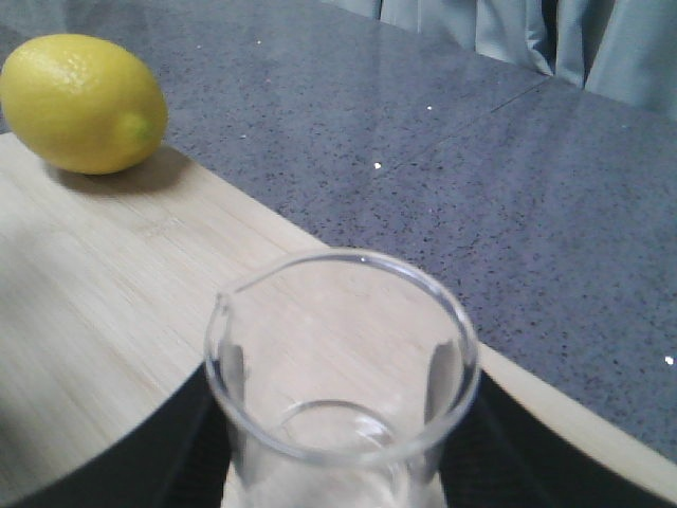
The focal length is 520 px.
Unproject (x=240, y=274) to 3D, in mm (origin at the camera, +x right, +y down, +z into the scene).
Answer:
(-43, 13, 218)

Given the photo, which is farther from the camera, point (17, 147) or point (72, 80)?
point (17, 147)

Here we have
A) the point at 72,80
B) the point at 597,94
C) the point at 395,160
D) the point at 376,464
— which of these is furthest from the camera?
the point at 597,94

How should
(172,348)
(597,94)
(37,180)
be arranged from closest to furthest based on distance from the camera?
(172,348)
(37,180)
(597,94)

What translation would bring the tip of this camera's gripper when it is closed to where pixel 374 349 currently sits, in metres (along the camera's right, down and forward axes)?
(0.007, -0.007, 0.003)

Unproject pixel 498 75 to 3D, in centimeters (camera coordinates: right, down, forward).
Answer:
(13.7, -14.7, 45.8)

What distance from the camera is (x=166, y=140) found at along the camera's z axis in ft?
1.103

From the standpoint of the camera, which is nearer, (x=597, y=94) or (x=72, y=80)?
(x=72, y=80)

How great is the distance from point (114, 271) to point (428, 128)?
242 mm

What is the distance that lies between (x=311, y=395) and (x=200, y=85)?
0.332 m

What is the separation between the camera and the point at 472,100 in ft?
1.362

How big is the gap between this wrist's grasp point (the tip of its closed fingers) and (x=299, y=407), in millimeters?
25

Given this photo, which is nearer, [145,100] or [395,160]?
[145,100]

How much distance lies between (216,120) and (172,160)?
91 millimetres

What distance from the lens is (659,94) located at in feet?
1.376

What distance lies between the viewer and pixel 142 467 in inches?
2.78

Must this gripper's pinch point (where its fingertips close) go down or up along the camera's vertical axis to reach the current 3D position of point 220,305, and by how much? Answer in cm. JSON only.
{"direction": "up", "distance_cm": 1.9}

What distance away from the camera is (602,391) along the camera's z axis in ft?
0.673

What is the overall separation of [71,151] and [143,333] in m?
0.100

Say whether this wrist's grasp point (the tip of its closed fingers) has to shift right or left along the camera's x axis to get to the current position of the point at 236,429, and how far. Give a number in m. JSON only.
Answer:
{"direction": "left", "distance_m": 0.020}

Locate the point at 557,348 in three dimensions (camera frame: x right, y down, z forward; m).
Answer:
(0.091, 0.045, 0.220)

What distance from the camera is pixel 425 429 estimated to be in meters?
0.084

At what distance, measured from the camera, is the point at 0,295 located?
201 millimetres

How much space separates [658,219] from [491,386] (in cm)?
26.0

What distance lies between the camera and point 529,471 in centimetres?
7.0

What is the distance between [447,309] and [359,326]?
24 millimetres

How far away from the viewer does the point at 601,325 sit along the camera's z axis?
233mm
